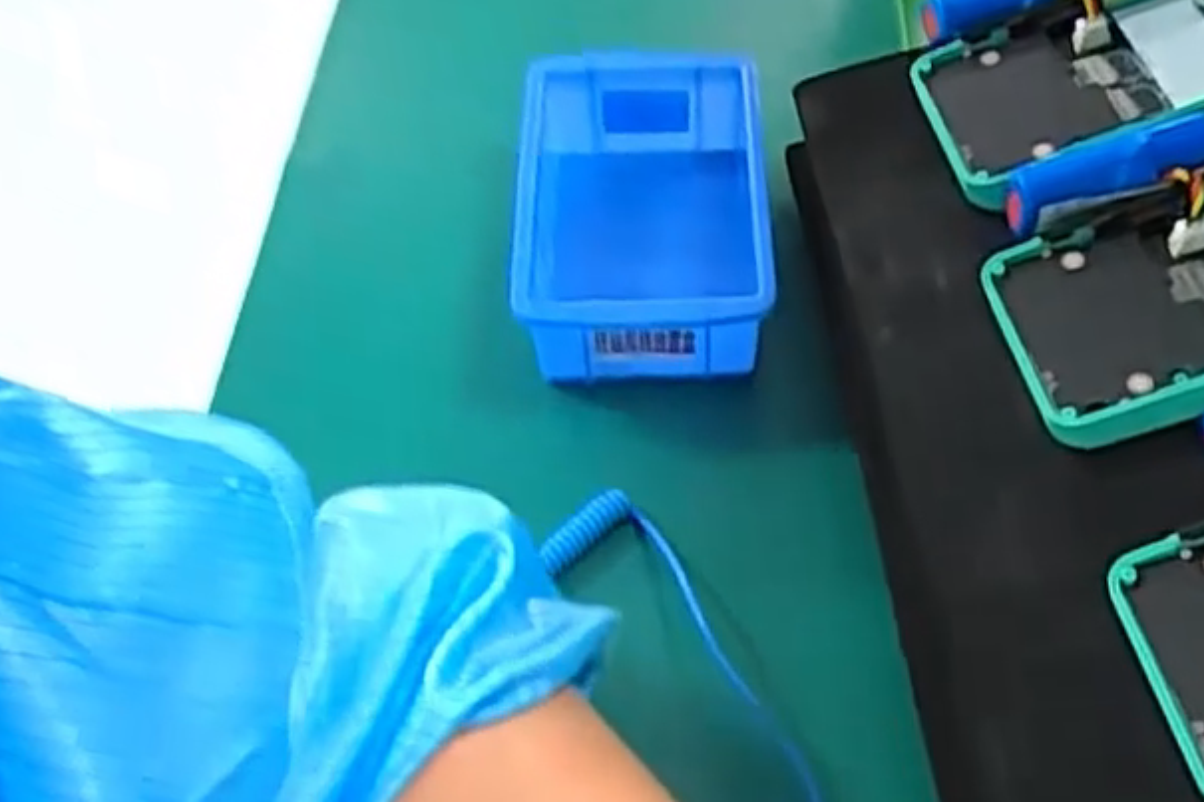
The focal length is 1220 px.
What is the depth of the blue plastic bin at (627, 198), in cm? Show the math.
Edges: (642, 52), (642, 379)
Physical size ~ 13.5 cm
Apparent size = 379 - 52 = 327 px
Depth = focal length * physical size / apparent size = 1220 * 13.5 / 327 = 50.4 cm
